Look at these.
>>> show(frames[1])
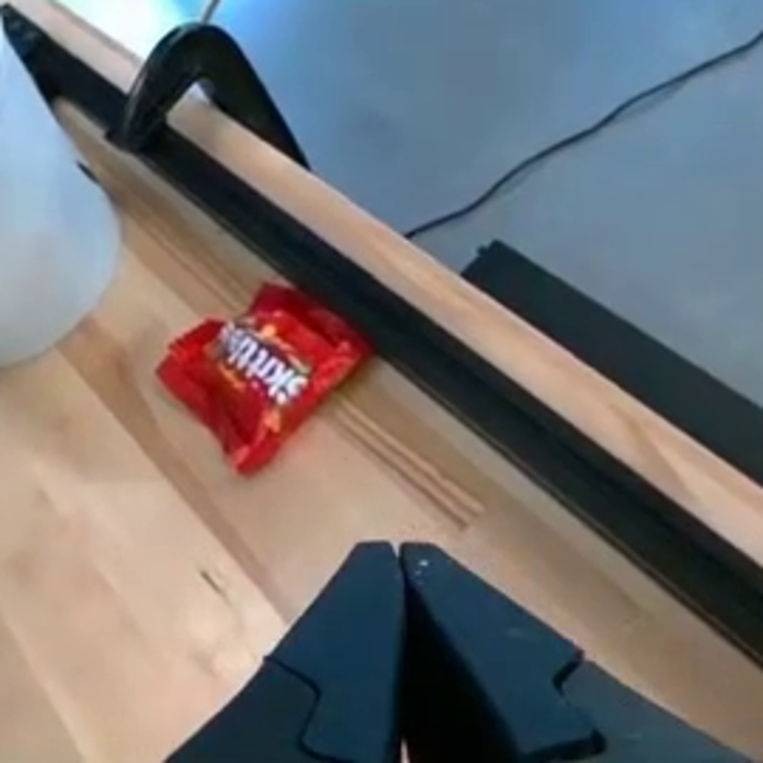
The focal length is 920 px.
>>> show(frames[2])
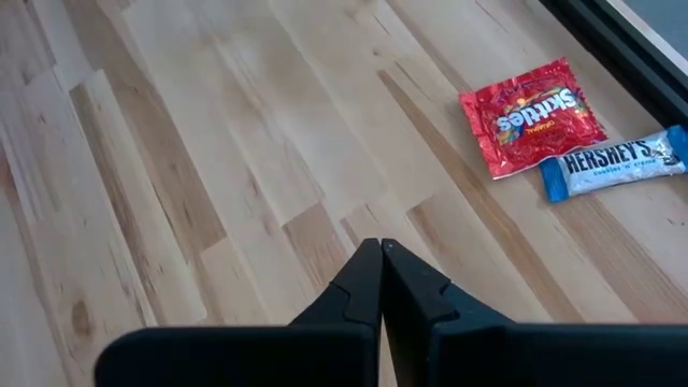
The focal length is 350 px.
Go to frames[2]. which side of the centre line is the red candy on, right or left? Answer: Right
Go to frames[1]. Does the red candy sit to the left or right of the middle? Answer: Left
